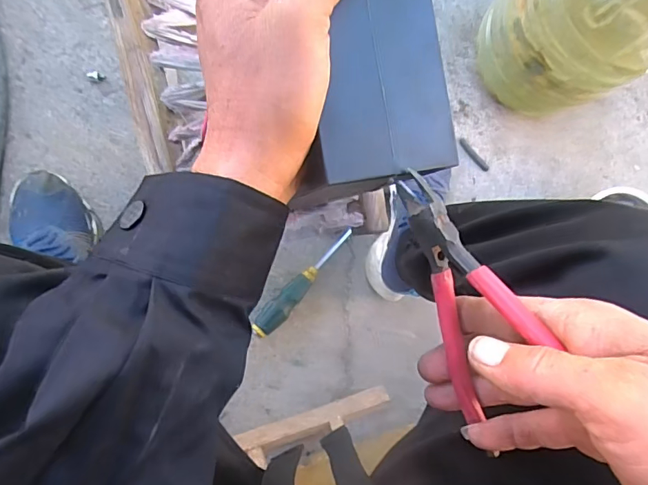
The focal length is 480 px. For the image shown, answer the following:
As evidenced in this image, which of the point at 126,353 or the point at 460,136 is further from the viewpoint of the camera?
the point at 460,136

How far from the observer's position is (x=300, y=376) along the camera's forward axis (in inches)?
29.60

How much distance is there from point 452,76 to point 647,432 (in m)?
0.739

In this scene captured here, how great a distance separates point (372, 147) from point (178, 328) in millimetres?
122

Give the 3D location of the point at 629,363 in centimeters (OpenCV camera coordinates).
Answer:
(10.5, 4.2, 16.4)

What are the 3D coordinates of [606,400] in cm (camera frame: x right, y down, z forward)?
(9.4, 5.3, 16.0)

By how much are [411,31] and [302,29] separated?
7.1 centimetres

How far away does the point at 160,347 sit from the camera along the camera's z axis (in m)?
0.185

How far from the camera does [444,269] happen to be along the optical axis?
238 millimetres

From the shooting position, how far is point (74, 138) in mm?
699

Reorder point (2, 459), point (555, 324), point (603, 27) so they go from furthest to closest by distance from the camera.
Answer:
point (603, 27) > point (555, 324) > point (2, 459)

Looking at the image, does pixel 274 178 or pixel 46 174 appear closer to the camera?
pixel 274 178

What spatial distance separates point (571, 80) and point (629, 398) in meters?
0.622

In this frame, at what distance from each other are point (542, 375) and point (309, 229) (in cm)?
31.4

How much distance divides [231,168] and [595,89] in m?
0.647

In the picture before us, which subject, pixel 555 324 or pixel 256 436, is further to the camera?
pixel 256 436

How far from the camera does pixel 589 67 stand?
610 millimetres

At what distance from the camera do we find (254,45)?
0.200m

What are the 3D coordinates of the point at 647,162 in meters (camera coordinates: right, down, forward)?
(0.583, -0.143, 0.859)

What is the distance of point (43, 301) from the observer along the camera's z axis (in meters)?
0.200

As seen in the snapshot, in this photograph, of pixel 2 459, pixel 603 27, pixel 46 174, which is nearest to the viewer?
pixel 2 459

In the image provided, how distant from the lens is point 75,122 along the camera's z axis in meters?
0.698

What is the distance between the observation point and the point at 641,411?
15.2 centimetres
